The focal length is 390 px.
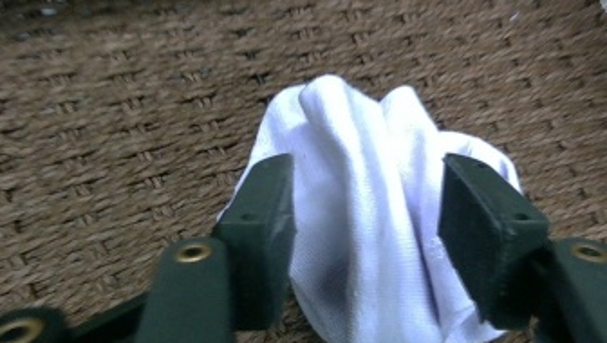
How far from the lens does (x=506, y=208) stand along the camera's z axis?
0.074 m

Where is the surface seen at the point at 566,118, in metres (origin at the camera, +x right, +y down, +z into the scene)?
(0.129, -0.026, 0.182)

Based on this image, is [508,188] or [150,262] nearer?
[508,188]

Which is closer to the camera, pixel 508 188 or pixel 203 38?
pixel 508 188

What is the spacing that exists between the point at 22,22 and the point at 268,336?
0.158 m

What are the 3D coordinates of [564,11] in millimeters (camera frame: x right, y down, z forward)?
(139, -85, 195)

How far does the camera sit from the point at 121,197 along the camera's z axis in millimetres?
153

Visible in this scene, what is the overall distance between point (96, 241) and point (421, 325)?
11.7 cm

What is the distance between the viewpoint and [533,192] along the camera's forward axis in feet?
0.560

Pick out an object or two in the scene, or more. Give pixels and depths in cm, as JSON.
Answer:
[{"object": "bunched white cloth", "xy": [373, 215], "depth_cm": 10.6}]

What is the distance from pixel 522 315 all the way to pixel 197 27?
6.29 inches

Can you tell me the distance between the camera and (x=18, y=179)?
150 mm

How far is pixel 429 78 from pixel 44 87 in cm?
16.1

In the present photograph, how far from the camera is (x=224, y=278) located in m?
0.065

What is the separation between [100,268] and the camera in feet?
0.484

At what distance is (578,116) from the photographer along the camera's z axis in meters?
0.182

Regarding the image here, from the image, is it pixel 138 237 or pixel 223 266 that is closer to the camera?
pixel 223 266

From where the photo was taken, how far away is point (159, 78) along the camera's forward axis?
165 millimetres
